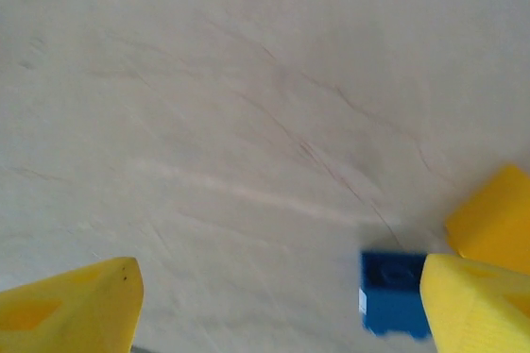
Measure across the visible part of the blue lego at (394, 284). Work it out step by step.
Physical size ≈ 3.3 cm
Endpoints: (394, 252), (394, 332)
Apparent size = 332 - 252 = 80 px
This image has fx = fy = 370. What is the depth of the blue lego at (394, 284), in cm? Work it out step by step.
Distance from the camera = focal length * physical size / apparent size = 370 * 3.3 / 80 = 15.3 cm
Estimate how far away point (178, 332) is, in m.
0.212
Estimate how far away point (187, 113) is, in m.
0.180
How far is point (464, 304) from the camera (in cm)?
7.3
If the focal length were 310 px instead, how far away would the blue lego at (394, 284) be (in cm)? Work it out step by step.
Distance from the camera = focal length * physical size / apparent size = 310 * 3.3 / 80 = 12.8 cm
